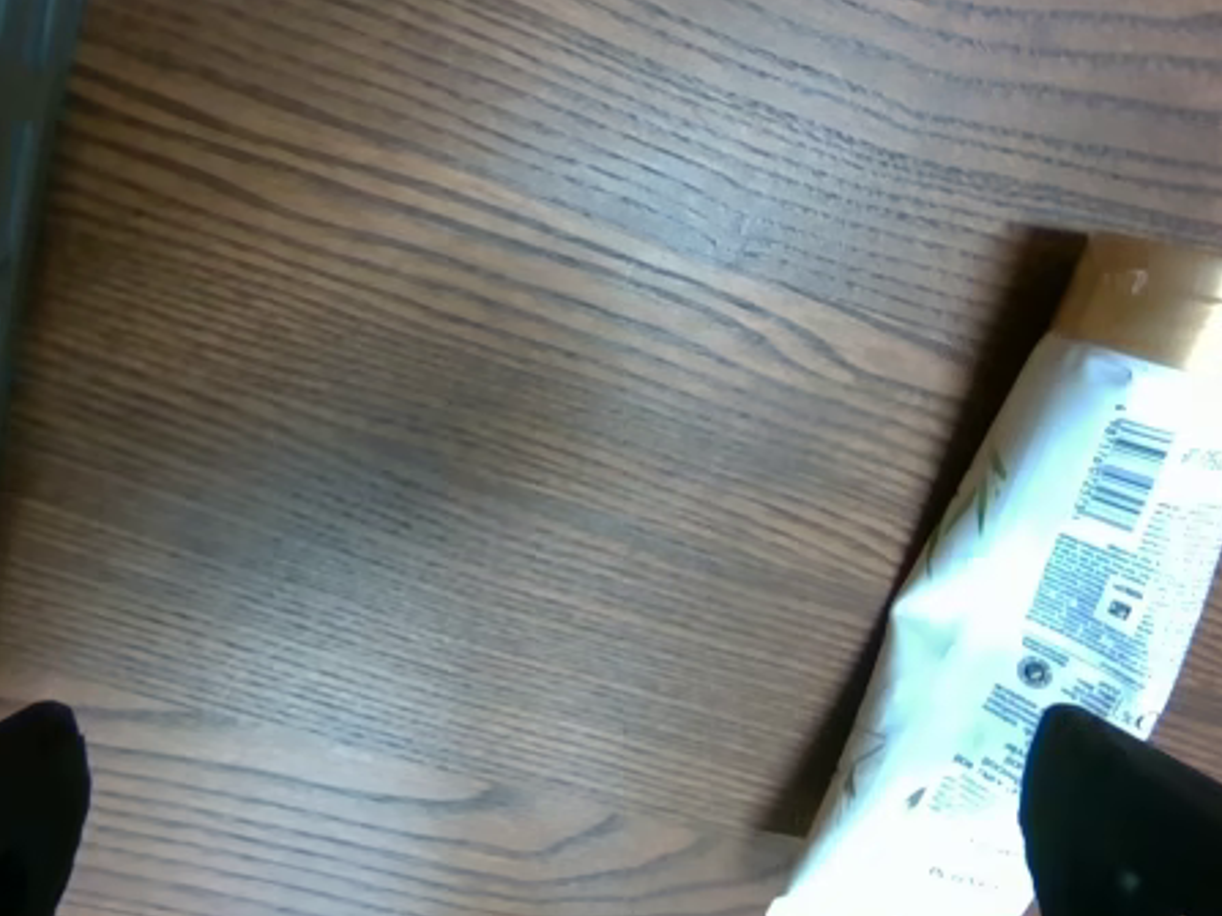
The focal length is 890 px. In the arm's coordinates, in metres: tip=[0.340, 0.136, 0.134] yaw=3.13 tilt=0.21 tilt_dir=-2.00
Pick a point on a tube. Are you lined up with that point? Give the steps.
Tube: pixel (1042, 616)
Going straight down, the gripper lands at: (490, 424)
Offset right in the image ≈ 0.150 m
Offset up in the image ≈ -0.050 m
Image right, in the arm's axes = (cos(yaw), sin(yaw)) = (cos(3.13), sin(3.13)) = (-1.000, 0.012)
Image up, in the arm's axes = (-sin(yaw), cos(yaw)) = (-0.012, -1.000)
Move = offset right × image right + offset up × image up = 0.150 × (-1.000, 0.012) + (-0.050) × (-0.012, -1.000) = (-0.149, 0.052) m
Target = tip + move = (0.340, 0.136) + (-0.149, 0.052) = (0.191, 0.188) m
Distance to move = √((-0.149)² + 0.052²) = 0.158 m
Lined up (within 0.02 m)? 0.158 ≥ 0.02, so no
